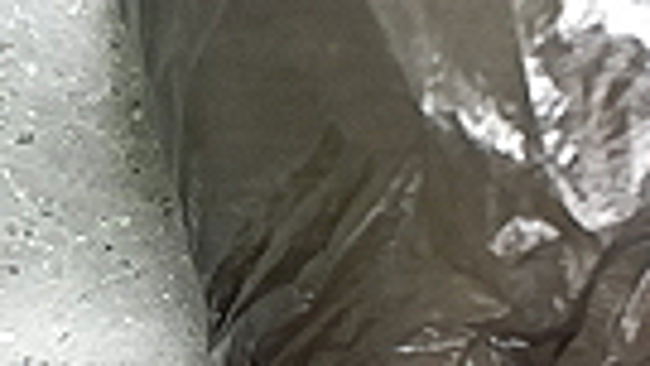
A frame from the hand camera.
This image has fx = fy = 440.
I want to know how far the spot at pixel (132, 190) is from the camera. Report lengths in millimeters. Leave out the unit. 213
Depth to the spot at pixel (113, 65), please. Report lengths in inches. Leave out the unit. 8.2
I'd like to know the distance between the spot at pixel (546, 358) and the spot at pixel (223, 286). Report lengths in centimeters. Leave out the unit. 9.3
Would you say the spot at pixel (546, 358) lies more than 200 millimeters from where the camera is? no
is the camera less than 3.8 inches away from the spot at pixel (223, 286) no
